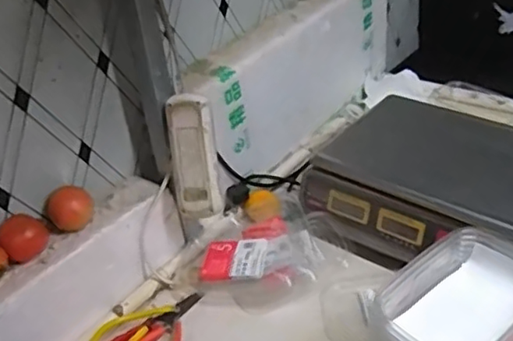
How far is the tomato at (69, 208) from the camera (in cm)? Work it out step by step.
Endpoints: (44, 208), (94, 208)
Real size: about 5.9 cm
Size in pixels = 94 - 44 = 50 px
Focal length: about 610 px
Depth = focal length * real size / size in pixels = 610 * 5.9 / 50 = 72.0 cm
